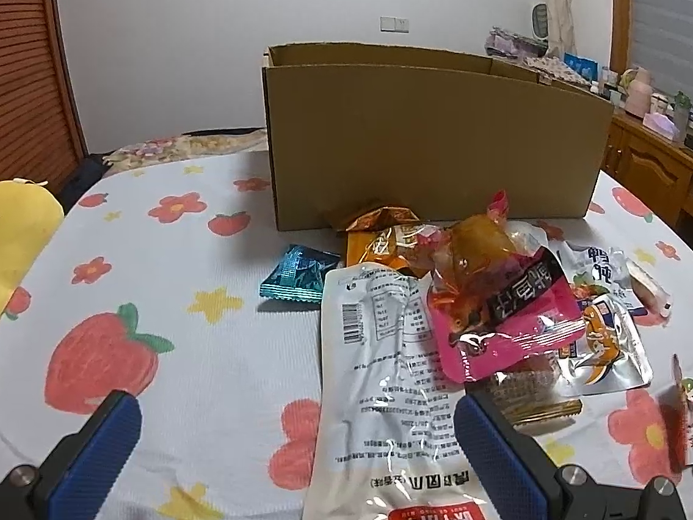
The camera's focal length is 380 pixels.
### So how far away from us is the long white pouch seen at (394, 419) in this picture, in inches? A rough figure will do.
About 5 in from the camera.

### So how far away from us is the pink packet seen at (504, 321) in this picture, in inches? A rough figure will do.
About 6 in from the camera.

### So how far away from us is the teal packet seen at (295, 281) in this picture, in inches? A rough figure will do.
About 9 in from the camera.

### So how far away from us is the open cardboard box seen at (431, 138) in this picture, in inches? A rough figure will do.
About 9 in from the camera.

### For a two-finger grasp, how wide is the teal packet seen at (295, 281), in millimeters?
I'd say 31 mm.

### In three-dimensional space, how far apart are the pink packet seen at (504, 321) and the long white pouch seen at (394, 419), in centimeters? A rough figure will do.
Just about 7 cm.

